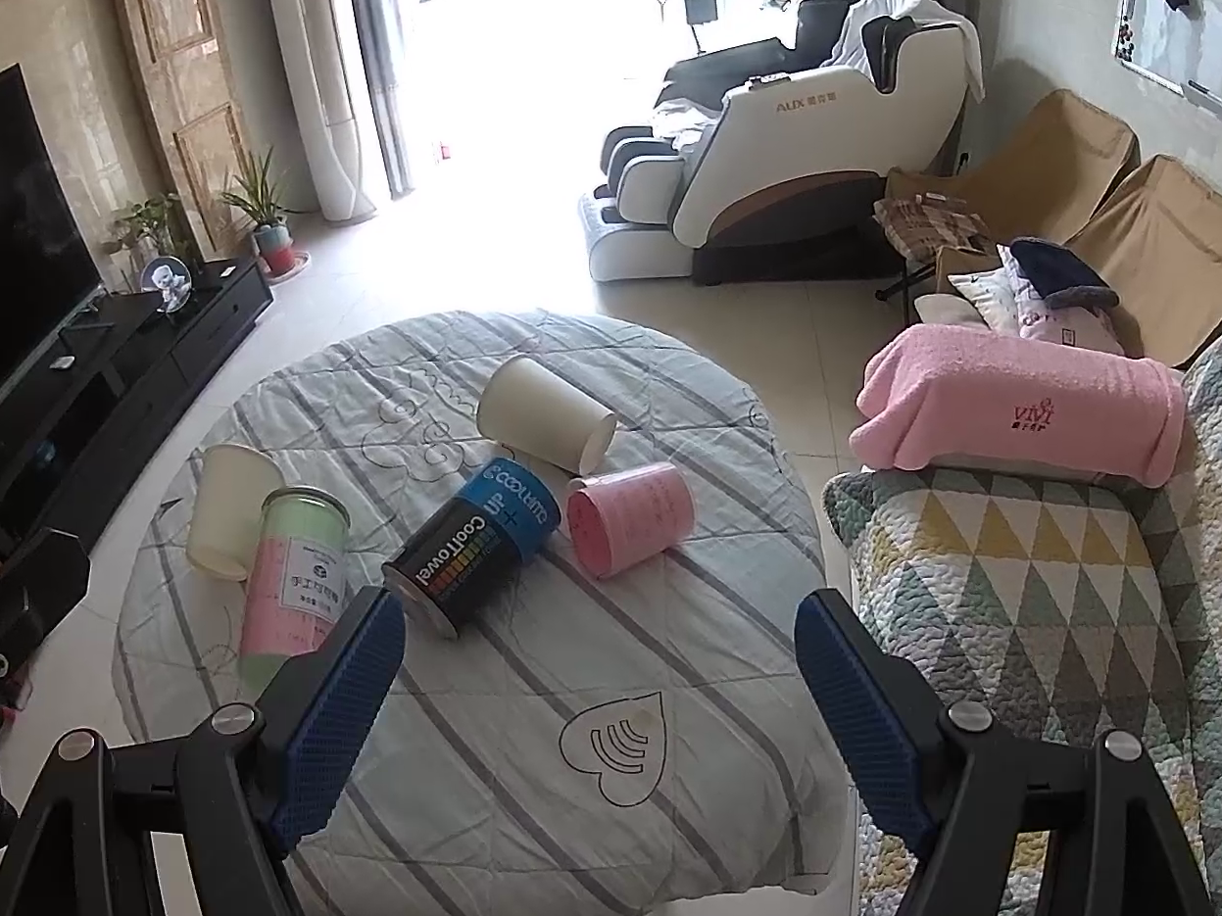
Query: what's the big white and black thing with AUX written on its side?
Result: It's a massage chair.
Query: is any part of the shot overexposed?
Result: Yes, the bright doorway at the back
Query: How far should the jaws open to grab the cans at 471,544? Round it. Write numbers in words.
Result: six centimetres
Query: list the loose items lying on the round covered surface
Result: two off-white cups, a pink cup, a blue and black CoolTowel canister, a pink and green canister
